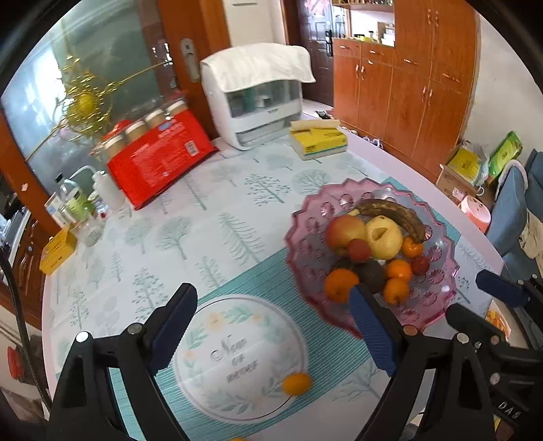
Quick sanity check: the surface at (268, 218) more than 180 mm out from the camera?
Yes
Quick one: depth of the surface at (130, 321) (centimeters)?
Approx. 29.2 cm
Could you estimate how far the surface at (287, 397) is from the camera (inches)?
Approx. 8.3 in
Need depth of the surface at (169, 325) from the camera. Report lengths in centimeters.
Approx. 7.7 cm
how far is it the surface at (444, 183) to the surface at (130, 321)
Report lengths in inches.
Approx. 72.7 in
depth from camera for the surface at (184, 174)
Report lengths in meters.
Approx. 0.538 m
